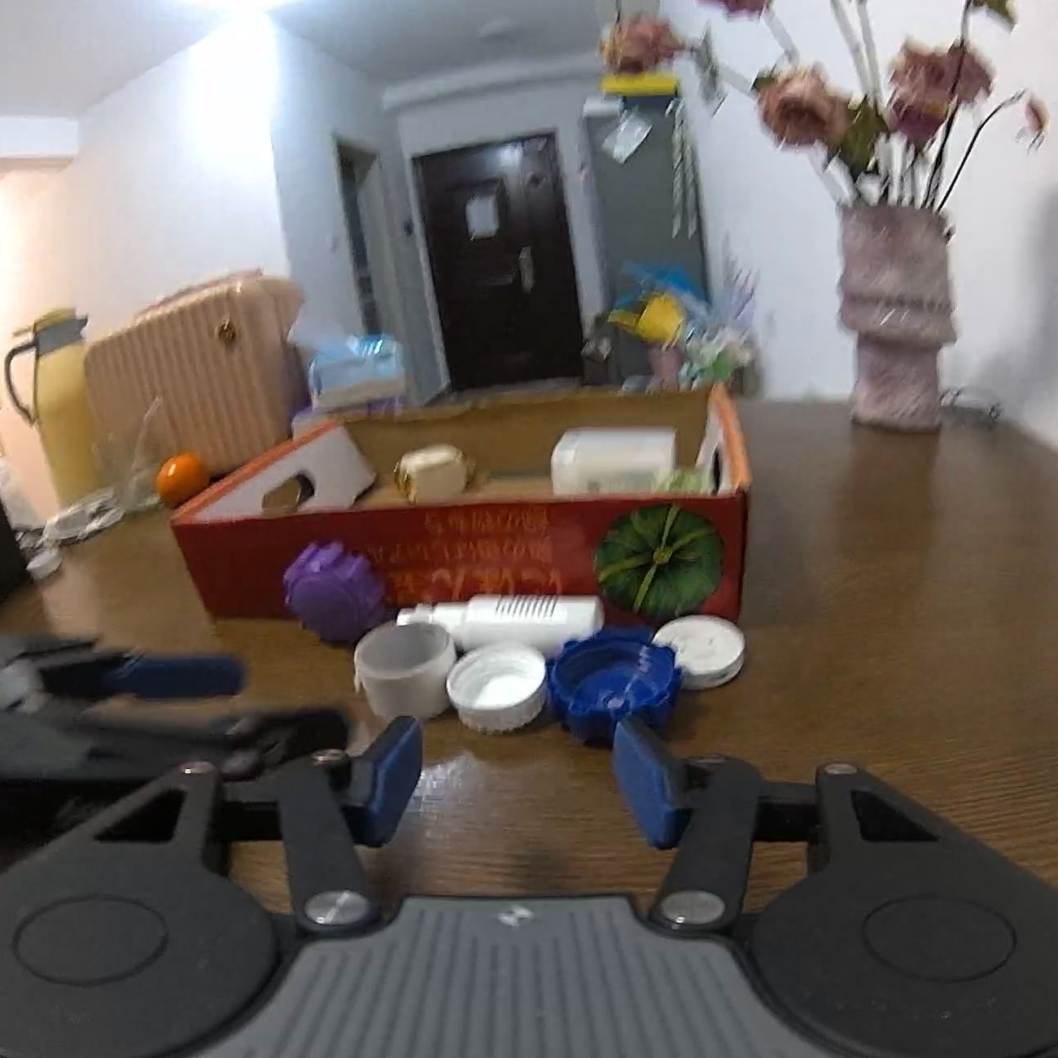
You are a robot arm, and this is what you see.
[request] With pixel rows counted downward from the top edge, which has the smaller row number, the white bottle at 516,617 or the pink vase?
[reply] The pink vase
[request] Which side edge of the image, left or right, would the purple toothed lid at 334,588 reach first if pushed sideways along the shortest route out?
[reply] Left
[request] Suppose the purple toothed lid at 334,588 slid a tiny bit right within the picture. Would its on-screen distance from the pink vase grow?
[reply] No
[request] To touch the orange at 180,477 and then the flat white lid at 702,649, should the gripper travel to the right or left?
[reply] Right
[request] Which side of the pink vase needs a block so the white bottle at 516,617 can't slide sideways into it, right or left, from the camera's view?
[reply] Left
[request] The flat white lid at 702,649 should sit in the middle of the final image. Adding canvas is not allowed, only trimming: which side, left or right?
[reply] Left
